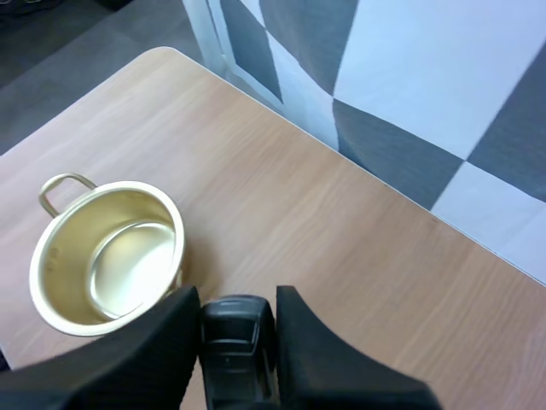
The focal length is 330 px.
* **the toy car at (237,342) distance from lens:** 4.1 inches
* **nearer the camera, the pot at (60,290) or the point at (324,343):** The point at (324,343)
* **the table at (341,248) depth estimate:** 14.1 inches
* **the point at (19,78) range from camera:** 64.3 inches
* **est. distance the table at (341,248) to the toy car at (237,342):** 10.5 inches
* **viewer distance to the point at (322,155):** 16.0 inches
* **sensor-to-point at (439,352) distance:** 12.1 inches
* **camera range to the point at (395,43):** 12.1 inches
